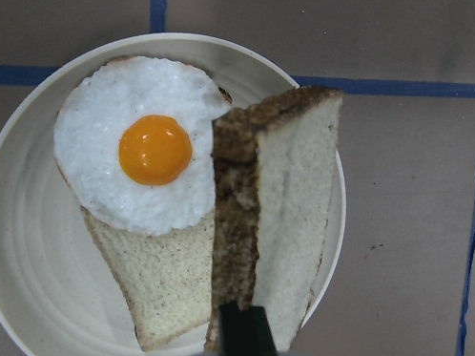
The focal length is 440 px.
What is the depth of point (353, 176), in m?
0.294
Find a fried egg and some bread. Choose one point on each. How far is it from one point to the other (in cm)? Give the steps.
Fried egg: at (133, 131), depth ~ 21.3 cm
Bread: at (160, 271), depth ~ 24.2 cm
Gap in the image plane ~ 7.4 cm
Depth gap = 24.2 - 21.3 = 2.9 cm
Total distance = sqrt(gap in the image plane**2 + depth gap**2) = sqrt(7.4**2 + 2.9**2) = 7.9 cm
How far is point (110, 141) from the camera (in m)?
0.214
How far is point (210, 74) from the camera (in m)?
0.243
